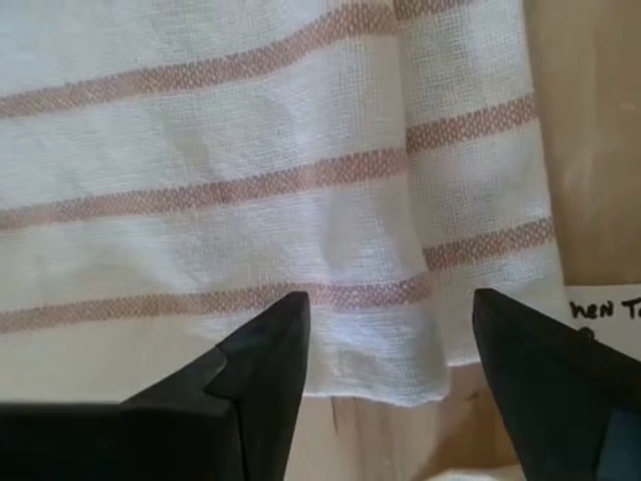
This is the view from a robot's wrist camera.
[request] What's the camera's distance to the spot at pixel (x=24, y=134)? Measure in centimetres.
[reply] 14.0 centimetres.
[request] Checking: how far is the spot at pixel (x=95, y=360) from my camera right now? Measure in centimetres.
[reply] 15.5 centimetres.
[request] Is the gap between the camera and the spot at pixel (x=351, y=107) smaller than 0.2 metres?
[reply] Yes.
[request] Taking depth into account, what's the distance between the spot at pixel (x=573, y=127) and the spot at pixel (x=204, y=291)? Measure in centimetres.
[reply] 11.3 centimetres.
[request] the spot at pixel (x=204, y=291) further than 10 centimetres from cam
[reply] Yes.
